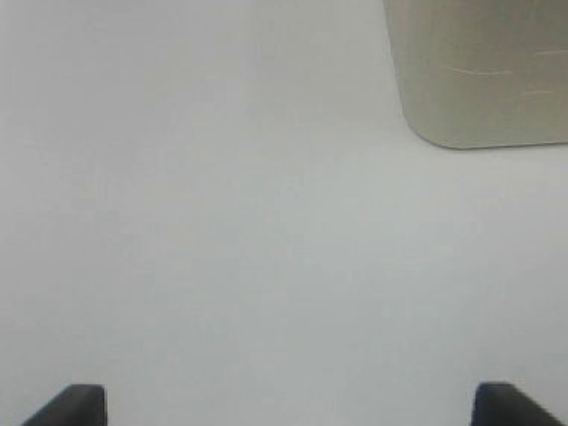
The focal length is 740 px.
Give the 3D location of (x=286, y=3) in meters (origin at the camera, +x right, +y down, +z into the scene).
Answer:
(0.002, -0.130, 0.470)

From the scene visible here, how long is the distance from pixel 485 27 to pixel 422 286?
122 millimetres

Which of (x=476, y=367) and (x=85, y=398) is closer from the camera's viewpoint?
(x=85, y=398)

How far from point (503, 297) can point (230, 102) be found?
184 millimetres

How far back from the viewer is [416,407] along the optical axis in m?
0.325

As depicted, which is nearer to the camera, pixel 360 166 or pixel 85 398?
pixel 85 398

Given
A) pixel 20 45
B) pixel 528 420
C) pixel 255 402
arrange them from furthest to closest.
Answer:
pixel 20 45 > pixel 255 402 > pixel 528 420

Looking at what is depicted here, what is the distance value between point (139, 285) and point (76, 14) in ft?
0.647

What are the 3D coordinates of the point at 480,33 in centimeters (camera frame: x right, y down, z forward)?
(8.7, -7.9, 33.3)

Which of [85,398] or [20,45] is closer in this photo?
[85,398]

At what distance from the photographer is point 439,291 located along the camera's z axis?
0.357 meters

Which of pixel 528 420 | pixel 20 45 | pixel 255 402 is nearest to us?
pixel 528 420

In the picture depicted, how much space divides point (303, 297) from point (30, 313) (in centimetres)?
12.9

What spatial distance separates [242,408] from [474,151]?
18.8cm

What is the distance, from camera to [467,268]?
1.193 feet

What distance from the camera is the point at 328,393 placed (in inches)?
12.95

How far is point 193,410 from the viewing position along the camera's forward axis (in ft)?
1.068

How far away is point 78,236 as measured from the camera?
0.376m

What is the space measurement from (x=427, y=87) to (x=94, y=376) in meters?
0.212

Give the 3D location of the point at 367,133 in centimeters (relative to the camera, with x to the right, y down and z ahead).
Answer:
(4.6, -4.4, 41.3)

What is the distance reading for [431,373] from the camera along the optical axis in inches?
13.13

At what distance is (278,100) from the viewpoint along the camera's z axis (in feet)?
1.397

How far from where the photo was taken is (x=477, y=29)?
1.089ft
